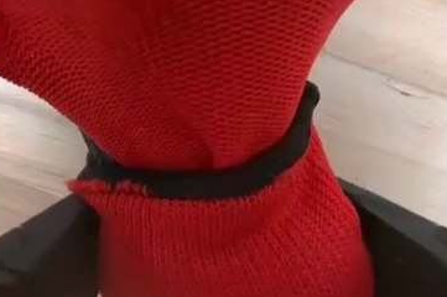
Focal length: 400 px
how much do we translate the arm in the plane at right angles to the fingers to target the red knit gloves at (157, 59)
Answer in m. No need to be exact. 0.01 metres to the left, then 0.04 metres up.
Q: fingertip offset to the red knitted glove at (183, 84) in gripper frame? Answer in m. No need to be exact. 0.01 metres to the left, then 0.04 metres up, then 0.03 metres back.
